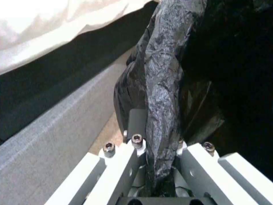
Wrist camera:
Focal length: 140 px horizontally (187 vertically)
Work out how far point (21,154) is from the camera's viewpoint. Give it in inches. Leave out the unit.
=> 11.7
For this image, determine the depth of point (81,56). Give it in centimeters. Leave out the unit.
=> 38.4
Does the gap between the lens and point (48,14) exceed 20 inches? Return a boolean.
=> false
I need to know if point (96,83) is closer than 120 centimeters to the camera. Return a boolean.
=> true
